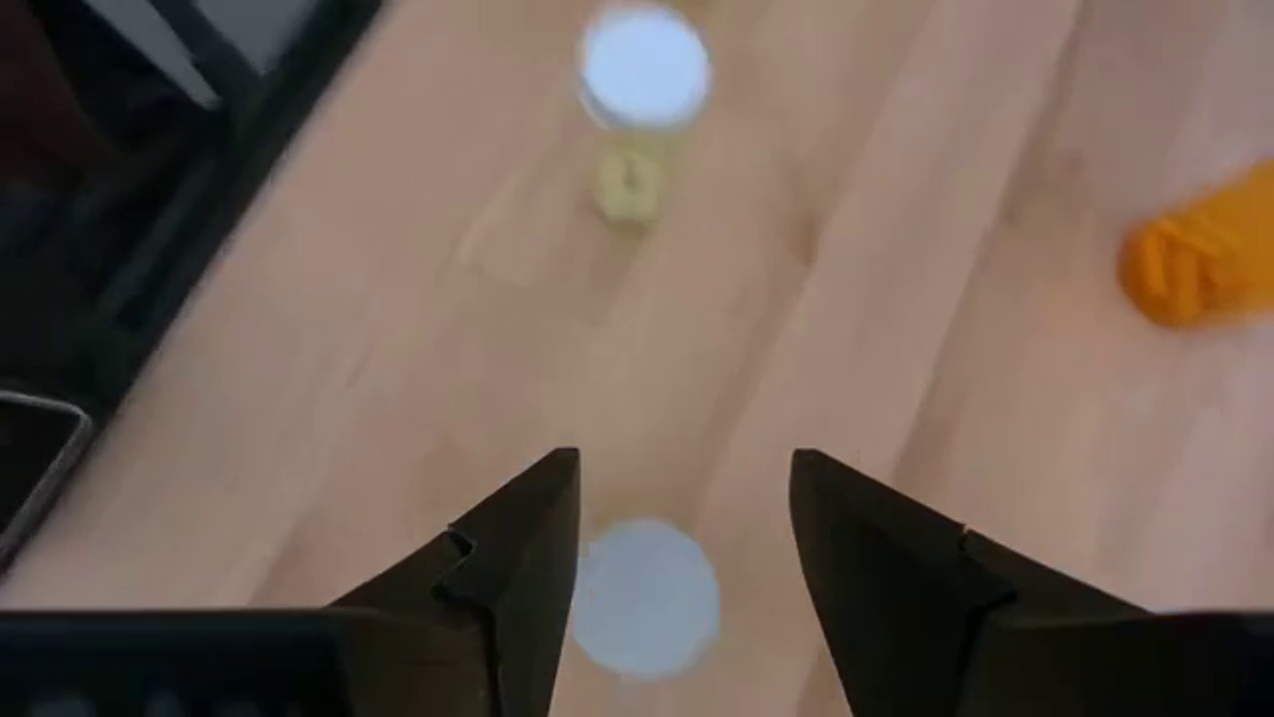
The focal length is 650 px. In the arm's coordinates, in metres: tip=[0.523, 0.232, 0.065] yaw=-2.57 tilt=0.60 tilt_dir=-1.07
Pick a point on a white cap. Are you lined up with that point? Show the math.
White cap: pixel (636, 594)
Where the gripper would land, going straight down: (662, 489)
Error right in the picture ≈ -0.009 m
Error up in the picture ≈ -0.020 m
Picture right, in the arm's axes = (cos(yaw), sin(yaw)) = (cos(-2.57), sin(-2.57)) = (-0.841, -0.541)
Picture up, in the arm's axes = (-sin(yaw), cos(yaw)) = (0.541, -0.841)
Move = error right × picture right + error up × picture up = -0.009 × (-0.841, -0.541) + (-0.020) × (0.541, -0.841) = (-0.003, 0.022) m
Target = tip + move = (0.523, 0.232) + (-0.003, 0.022) = (0.520, 0.254) m
Distance to move = √((-0.003)² + 0.022²) = 0.022 m
Lined up (within 0.02 m)? 0.022 ≥ 0.02, so no
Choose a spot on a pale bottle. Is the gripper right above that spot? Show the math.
Pale bottle: pixel (645, 72)
Where the gripper would land, going straight down: (662, 489)
Error right in the picture ≈ -0.008 m
Error up in the picture ≈ 0.081 m
Picture right, in the arm's axes = (cos(yaw), sin(yaw)) = (cos(-2.57), sin(-2.57)) = (-0.841, -0.541)
Picture up, in the arm's axes = (-sin(yaw), cos(yaw)) = (0.541, -0.841)
Move = error right × picture right + error up × picture up = -0.008 × (-0.841, -0.541) + 0.081 × (0.541, -0.841) = (0.051, -0.064) m
Target = tip + move = (0.523, 0.232) + (0.051, -0.064) = (0.574, 0.168) m
Distance to move = √(0.051² + (-0.064)²) = 0.082 m
Lined up (within 0.02 m)? 0.082 ≥ 0.02, so no
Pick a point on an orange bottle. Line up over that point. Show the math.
Orange bottle: pixel (1195, 259)
Where the gripper would land, going straight down: (662, 489)
Error right in the picture ≈ 0.155 m
Error up in the picture ≈ 0.067 m
Picture right, in the arm's axes = (cos(yaw), sin(yaw)) = (cos(-2.57), sin(-2.57)) = (-0.841, -0.541)
Picture up, in the arm's axes = (-sin(yaw), cos(yaw)) = (0.541, -0.841)
Move = error right × picture right + error up × picture up = 0.155 × (-0.841, -0.541) + 0.067 × (0.541, -0.841) = (-0.094, -0.140) m
Target = tip + move = (0.523, 0.232) + (-0.094, -0.140) = (0.429, 0.092) m
Distance to move = √((-0.094)² + (-0.140)²) = 0.169 m
Lined up to begin with (within 0.02 m)? 0.169 ≥ 0.02, so no
